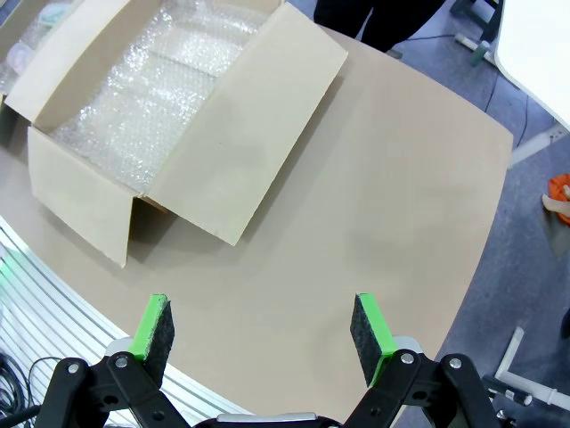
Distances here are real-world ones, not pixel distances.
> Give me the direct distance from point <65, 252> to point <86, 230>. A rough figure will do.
Around 125mm
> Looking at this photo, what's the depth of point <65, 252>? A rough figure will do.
Around 440mm
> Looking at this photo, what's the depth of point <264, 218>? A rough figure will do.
Around 445mm
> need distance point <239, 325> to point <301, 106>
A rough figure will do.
Around 314mm
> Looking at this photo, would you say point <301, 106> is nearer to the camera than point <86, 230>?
No
